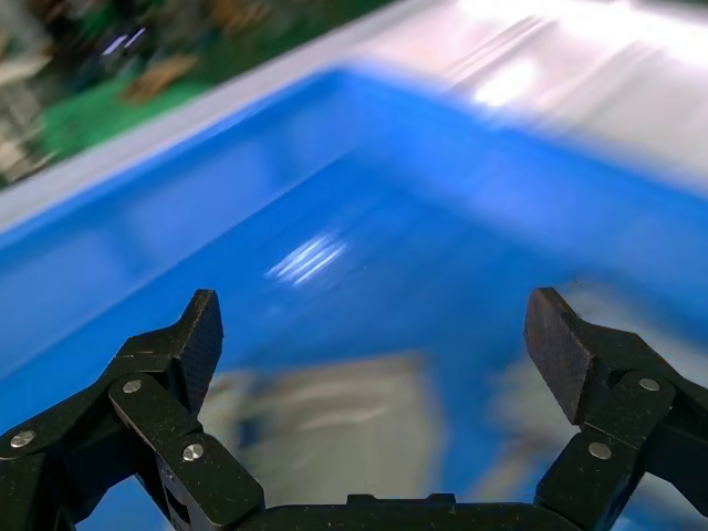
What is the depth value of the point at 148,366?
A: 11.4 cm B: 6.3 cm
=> A
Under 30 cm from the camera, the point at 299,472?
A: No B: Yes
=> B
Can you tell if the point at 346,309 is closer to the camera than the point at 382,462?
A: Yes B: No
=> B
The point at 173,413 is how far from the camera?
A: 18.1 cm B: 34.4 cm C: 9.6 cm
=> C
